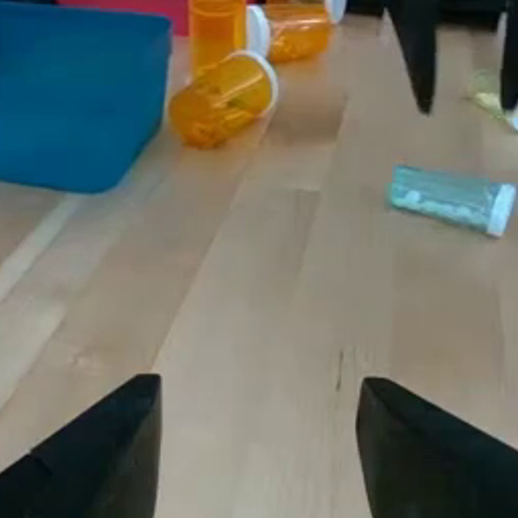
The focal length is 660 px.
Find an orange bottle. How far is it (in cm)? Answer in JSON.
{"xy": [226, 98], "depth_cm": 41.8}
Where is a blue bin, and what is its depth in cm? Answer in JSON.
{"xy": [5, 92], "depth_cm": 34.5}
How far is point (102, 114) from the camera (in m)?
0.35
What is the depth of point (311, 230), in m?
0.35
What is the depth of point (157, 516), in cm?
21.7
